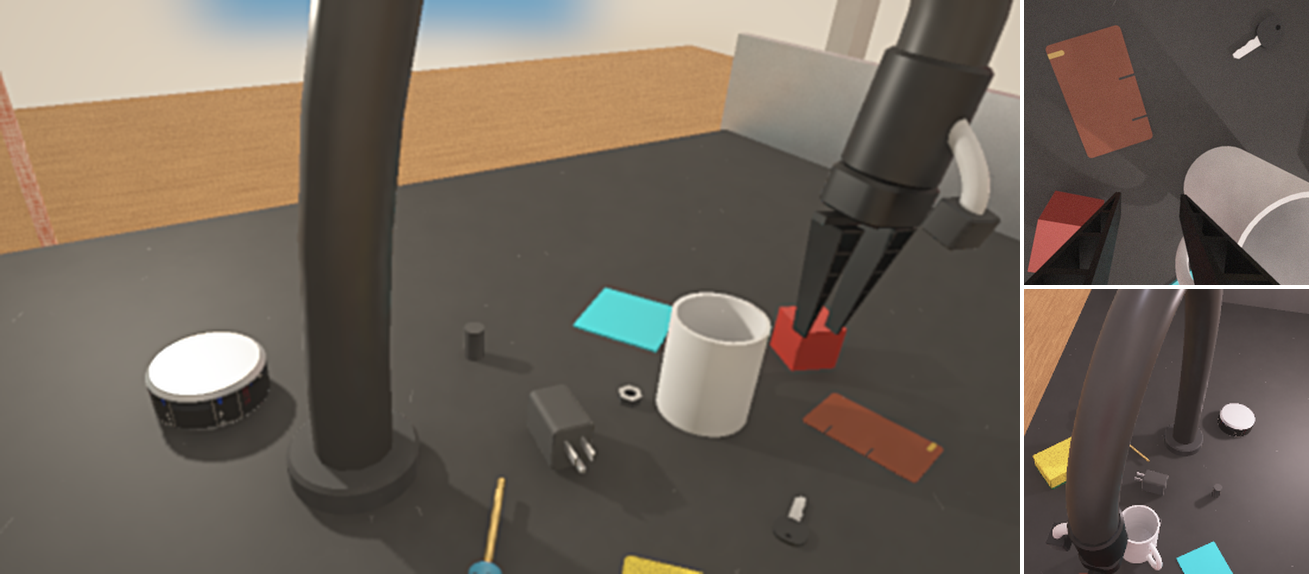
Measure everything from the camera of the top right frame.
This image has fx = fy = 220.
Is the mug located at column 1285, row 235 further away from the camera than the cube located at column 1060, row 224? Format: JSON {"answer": true}
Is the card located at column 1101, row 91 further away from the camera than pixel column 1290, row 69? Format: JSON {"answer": false}
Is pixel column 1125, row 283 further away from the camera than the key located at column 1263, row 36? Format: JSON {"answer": true}
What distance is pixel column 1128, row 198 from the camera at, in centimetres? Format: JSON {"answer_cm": 18.4}
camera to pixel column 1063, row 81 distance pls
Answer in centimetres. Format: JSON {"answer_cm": 15.0}
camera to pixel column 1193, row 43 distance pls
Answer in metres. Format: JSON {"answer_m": 0.165}
